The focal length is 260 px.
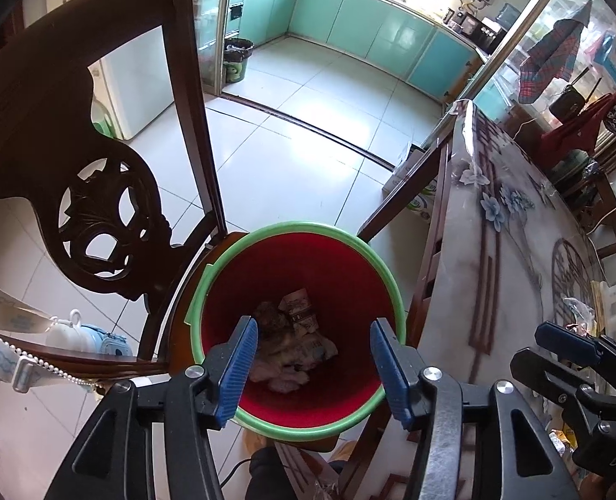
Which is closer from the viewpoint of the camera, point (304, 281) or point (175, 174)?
point (304, 281)

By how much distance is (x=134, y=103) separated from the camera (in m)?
0.936

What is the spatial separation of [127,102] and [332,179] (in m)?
1.147

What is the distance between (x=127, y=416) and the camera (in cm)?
4.9

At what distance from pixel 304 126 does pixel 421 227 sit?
85.4cm

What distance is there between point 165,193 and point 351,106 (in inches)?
51.71

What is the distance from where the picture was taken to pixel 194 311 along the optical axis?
249 millimetres

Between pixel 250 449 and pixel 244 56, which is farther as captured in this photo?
pixel 244 56

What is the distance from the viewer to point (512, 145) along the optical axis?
1.521 feet

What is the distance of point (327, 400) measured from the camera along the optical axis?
320 mm

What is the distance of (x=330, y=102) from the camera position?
1.534 meters

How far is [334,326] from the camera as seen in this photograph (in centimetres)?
44.8

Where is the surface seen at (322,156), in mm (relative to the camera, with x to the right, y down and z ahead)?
(73, -488, 1291)

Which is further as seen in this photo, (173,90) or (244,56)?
(244,56)

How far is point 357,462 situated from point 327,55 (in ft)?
8.719

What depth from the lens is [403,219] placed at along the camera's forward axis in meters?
1.232

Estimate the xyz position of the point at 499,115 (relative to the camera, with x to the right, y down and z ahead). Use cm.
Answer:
(87.4, -62.8, 82.1)
